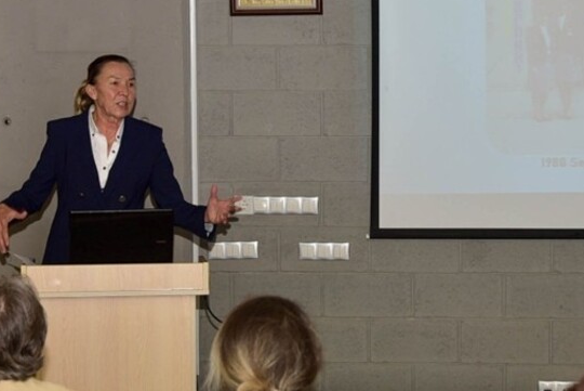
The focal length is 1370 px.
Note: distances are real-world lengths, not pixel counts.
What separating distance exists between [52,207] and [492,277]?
199 centimetres

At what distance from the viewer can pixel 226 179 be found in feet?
20.3

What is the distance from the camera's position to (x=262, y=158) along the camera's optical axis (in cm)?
617

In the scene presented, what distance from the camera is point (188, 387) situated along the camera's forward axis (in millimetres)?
4482

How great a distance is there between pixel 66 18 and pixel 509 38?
1.93 meters

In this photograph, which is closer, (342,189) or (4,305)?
(4,305)

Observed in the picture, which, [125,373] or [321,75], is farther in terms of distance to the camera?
[321,75]

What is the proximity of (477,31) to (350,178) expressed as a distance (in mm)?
854

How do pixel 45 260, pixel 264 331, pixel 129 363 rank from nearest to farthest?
pixel 264 331
pixel 129 363
pixel 45 260

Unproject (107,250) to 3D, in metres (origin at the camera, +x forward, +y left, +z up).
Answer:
(4.70, 0.62, -0.19)

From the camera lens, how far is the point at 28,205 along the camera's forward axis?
5.63m

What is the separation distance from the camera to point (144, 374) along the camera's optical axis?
4.49 metres

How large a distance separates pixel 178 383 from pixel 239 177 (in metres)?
1.86

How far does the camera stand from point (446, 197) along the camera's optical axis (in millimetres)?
6051

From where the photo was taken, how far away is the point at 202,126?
20.3 feet

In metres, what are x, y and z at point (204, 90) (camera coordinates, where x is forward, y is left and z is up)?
(6.16, 0.39, 0.47)

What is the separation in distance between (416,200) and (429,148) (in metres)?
0.24

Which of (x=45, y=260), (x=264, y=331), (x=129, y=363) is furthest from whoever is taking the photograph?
(x=45, y=260)

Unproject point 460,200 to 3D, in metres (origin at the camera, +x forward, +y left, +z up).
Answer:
(6.04, -0.74, -0.02)

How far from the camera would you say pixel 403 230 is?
19.9ft

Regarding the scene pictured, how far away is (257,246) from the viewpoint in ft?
20.3

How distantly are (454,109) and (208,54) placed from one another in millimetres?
1124

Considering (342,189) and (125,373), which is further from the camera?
(342,189)
